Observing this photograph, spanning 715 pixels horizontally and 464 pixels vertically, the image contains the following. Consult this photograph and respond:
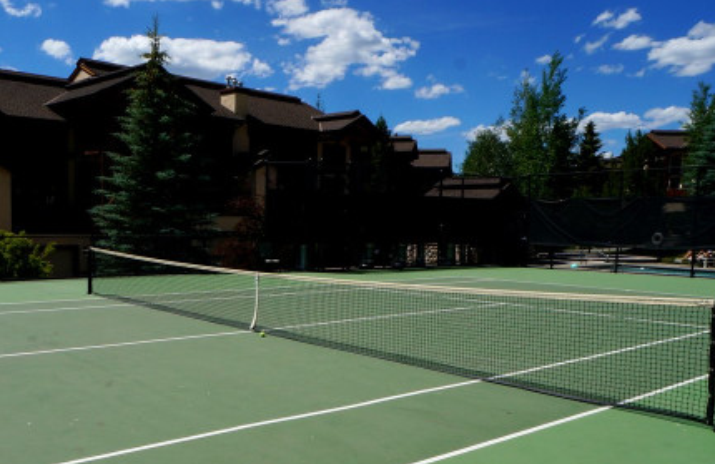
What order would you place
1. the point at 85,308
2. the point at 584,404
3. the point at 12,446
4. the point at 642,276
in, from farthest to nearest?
the point at 642,276
the point at 85,308
the point at 584,404
the point at 12,446

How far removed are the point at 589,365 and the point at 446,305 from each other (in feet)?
21.7

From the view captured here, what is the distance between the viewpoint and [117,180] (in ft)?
75.6

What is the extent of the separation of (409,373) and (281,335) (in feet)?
11.3

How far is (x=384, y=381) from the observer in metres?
8.25

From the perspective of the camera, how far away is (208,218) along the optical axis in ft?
81.9

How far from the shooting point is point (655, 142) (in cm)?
7006

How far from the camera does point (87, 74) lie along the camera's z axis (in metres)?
30.4

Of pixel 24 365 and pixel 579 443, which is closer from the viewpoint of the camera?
pixel 579 443

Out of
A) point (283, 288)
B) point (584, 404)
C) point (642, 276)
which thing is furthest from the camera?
point (642, 276)

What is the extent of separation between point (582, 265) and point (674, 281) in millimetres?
8344

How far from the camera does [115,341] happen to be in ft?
33.6

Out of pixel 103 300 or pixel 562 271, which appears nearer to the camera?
pixel 103 300

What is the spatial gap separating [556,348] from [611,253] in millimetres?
30129

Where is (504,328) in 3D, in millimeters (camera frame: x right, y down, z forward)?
(2758, 1878, 12968)

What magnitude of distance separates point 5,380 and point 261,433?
3.76 metres

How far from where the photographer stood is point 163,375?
8.13 meters

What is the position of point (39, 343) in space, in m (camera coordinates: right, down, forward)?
(-5.07, 1.77, 9.93)

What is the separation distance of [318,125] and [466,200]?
8685 mm

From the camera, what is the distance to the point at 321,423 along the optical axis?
6.41m

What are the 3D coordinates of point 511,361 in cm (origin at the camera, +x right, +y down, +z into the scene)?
(217, 189, 974)

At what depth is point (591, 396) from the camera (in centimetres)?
786

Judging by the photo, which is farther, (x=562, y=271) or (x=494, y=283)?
(x=562, y=271)
